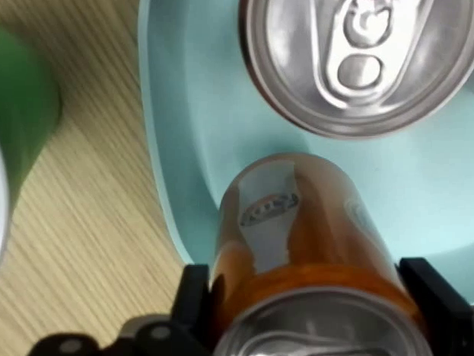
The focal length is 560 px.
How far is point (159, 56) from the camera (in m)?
0.212
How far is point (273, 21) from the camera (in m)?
0.126
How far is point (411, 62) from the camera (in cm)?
12.8
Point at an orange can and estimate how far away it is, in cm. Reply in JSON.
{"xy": [316, 312], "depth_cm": 12.9}
